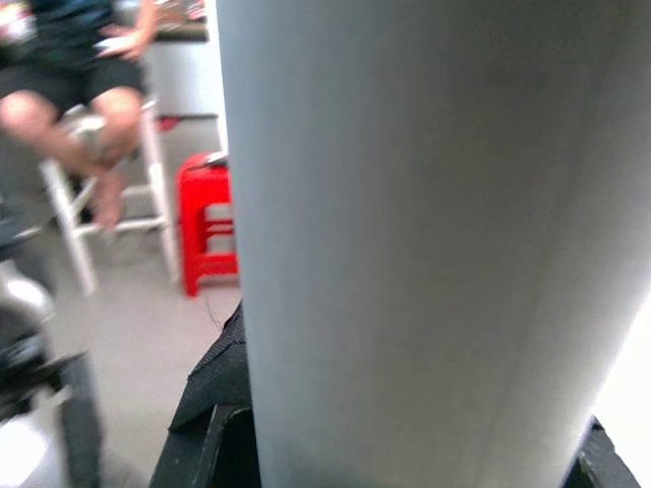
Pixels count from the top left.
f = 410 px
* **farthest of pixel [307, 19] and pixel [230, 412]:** pixel [230, 412]
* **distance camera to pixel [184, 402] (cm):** 6.7
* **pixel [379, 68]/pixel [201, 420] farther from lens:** pixel [201, 420]
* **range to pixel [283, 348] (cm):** 5.7
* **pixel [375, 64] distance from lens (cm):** 3.9
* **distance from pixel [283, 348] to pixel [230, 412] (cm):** 1.5
